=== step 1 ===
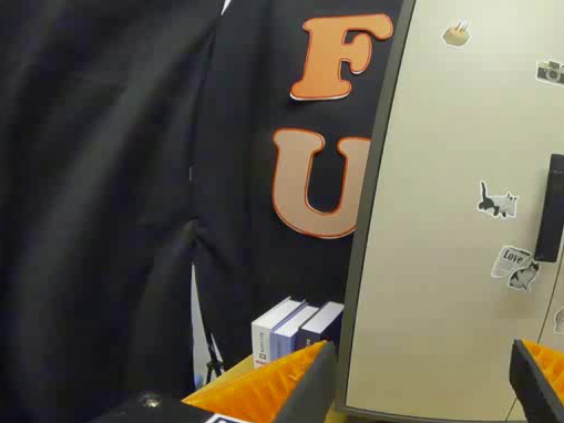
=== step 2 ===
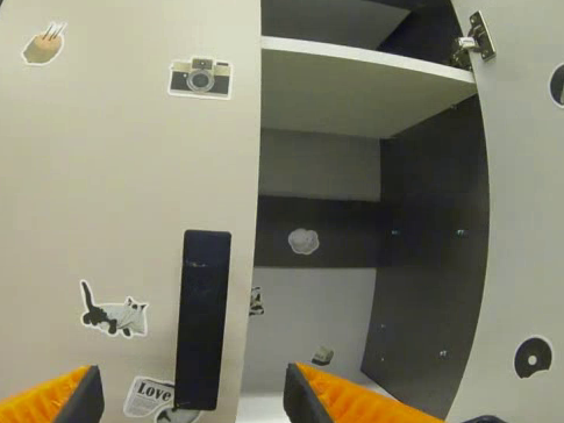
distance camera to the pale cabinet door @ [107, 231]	24 cm
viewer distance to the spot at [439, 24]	39 cm
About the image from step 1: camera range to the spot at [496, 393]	40 cm
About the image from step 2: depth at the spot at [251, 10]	28 cm
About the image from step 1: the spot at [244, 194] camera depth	114 cm
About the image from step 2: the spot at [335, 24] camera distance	50 cm
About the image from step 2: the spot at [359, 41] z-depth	55 cm
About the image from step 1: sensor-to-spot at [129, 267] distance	94 cm
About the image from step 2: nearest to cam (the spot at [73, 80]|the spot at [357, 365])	the spot at [73, 80]
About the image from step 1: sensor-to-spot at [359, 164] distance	95 cm
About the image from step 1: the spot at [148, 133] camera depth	95 cm
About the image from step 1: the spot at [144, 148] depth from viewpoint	95 cm
